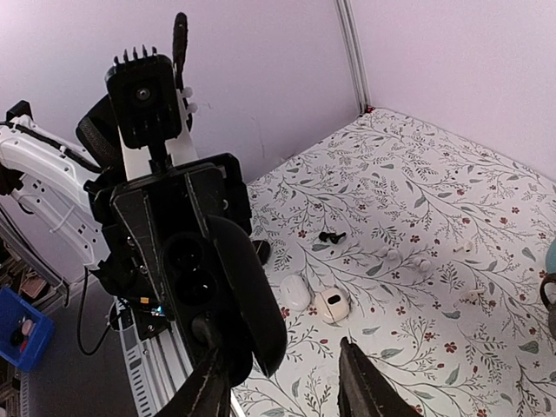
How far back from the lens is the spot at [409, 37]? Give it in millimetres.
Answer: 583 millimetres.
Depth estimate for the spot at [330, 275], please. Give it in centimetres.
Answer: 47.1 centimetres.
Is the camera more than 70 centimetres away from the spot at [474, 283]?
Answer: No.
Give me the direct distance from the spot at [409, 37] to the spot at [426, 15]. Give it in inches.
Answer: 3.3 inches.
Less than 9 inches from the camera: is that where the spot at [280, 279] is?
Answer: No.
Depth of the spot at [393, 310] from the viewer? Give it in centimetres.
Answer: 39.1 centimetres.
